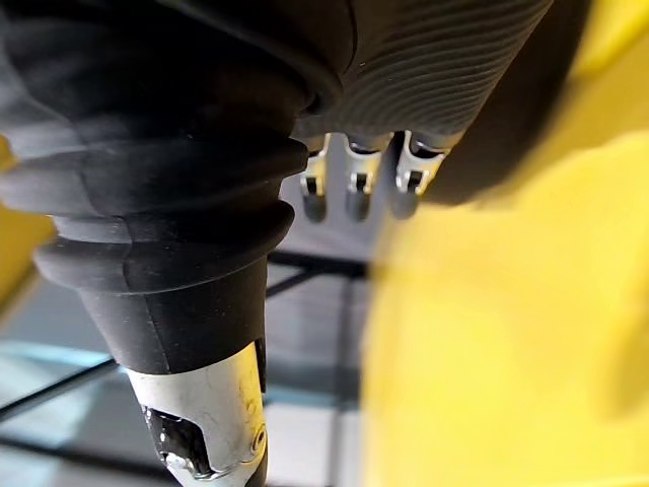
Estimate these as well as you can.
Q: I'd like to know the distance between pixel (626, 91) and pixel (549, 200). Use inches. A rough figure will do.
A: 2 in.
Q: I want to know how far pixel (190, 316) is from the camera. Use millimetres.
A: 69 mm.
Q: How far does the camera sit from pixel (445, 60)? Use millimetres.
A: 74 mm.
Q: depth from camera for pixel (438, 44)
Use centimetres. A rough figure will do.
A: 7 cm.
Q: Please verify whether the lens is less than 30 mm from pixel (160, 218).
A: No.
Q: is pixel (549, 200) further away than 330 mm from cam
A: No.
